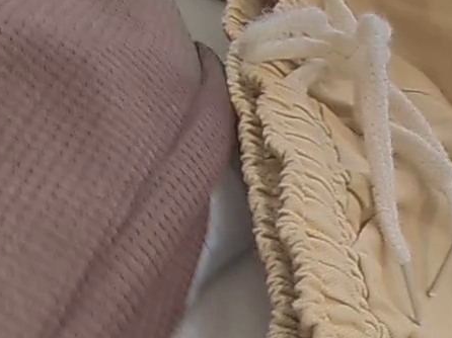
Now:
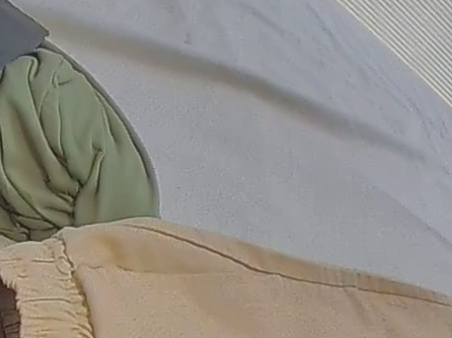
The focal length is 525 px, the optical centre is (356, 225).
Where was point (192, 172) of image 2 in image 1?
out of view
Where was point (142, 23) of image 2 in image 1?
out of view
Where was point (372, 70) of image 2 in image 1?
out of view
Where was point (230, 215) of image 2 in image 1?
out of view
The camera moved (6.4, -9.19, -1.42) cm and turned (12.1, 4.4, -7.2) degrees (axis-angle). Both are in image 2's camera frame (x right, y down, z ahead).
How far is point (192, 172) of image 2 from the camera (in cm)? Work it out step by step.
Match in image 1: out of view, so can't triangulate
Depth by eye ≈ 35.6 cm
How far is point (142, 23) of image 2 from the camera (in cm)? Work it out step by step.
Match in image 1: out of view, so can't triangulate
Depth by eye ≈ 41.0 cm
